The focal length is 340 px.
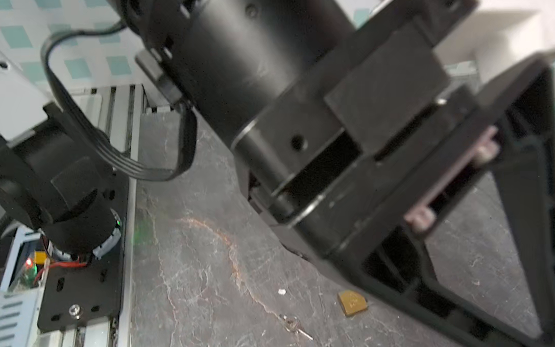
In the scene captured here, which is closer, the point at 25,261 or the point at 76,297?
the point at 76,297

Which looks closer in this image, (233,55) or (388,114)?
(388,114)

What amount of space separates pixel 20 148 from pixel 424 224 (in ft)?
1.07

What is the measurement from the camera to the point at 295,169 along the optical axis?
0.07 metres

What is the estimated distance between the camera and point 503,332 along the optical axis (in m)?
0.08

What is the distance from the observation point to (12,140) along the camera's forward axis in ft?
0.97

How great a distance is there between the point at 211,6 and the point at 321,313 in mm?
312

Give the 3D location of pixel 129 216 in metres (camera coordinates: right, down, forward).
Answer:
(-0.178, 0.052, 0.442)

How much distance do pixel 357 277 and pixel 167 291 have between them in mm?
346

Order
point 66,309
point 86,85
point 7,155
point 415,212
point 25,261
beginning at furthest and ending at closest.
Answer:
1. point 86,85
2. point 25,261
3. point 66,309
4. point 7,155
5. point 415,212

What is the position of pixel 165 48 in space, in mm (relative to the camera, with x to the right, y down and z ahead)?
(-31, -32, 106)

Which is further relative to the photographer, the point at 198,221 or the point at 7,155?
the point at 198,221

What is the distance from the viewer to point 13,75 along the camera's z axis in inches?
12.01

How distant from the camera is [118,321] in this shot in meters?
0.35

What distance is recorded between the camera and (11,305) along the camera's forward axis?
1.186 ft

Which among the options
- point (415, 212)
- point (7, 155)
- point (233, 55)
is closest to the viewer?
point (415, 212)

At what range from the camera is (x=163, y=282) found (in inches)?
14.80

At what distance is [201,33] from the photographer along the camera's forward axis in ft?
0.32

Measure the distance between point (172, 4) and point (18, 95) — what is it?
0.27 meters

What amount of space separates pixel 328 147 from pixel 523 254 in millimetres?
62

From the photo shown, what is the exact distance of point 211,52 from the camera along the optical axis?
98mm

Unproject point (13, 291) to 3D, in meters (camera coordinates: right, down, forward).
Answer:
(-0.266, 0.115, 0.373)

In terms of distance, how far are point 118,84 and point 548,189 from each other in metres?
0.66
